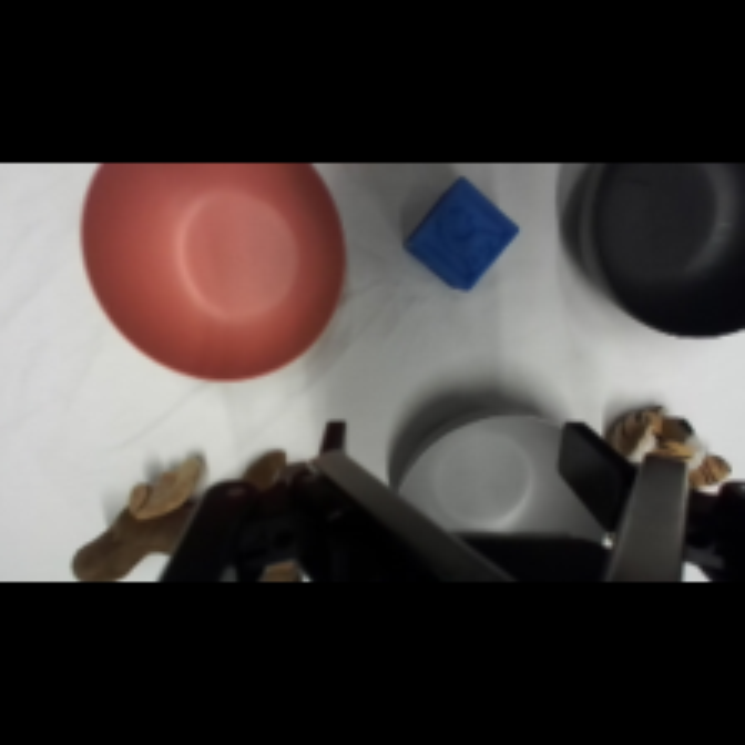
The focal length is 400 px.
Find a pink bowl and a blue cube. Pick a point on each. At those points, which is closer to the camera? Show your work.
Pink bowl: pixel (211, 271), depth ≈ 32.2 cm
Blue cube: pixel (460, 237), depth ≈ 28.0 cm
Compare the depths: 28.0 < 32.2
Closer: blue cube
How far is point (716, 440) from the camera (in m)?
0.371
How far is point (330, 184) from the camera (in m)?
0.312
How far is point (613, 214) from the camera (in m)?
0.322
